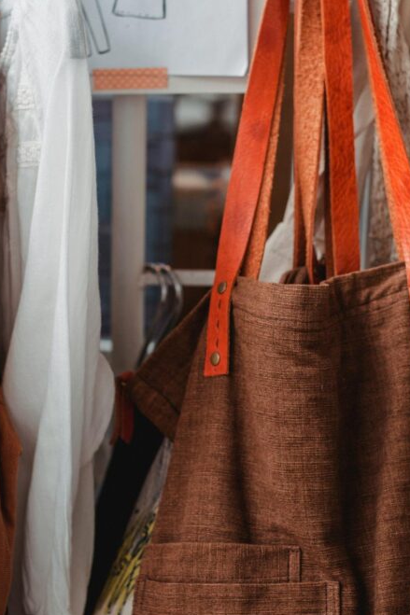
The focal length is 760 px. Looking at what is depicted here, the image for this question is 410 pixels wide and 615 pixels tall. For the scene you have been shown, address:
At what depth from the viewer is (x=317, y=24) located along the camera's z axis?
2.74ft

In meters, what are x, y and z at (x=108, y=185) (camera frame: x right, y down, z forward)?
(-0.15, -0.19, 1.20)

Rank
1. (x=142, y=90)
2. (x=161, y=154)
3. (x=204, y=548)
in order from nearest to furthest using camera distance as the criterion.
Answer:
(x=204, y=548), (x=142, y=90), (x=161, y=154)

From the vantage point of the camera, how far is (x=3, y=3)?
83 centimetres

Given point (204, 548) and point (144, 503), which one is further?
point (144, 503)

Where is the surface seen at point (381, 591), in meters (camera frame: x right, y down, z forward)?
(0.16, 0.26, 0.71)

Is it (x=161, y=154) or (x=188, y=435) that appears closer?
(x=188, y=435)

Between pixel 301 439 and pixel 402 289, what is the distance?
7.0 inches

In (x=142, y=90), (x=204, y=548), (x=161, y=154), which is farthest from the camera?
(x=161, y=154)

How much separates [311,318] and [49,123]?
0.31m

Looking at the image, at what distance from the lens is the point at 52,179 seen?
75cm

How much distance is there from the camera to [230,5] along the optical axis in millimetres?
896

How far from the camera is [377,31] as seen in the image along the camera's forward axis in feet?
2.66

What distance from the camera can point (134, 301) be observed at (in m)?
1.03

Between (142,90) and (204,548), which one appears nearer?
(204,548)

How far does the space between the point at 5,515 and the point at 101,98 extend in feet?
1.79

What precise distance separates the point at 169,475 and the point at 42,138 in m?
0.36

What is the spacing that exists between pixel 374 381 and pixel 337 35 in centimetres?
36

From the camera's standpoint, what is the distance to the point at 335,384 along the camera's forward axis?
0.73 meters

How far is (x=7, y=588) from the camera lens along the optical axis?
753 mm

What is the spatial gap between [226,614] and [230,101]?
0.66m

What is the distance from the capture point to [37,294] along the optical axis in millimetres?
769

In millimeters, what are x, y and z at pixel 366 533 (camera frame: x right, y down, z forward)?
(157, 219, 749)
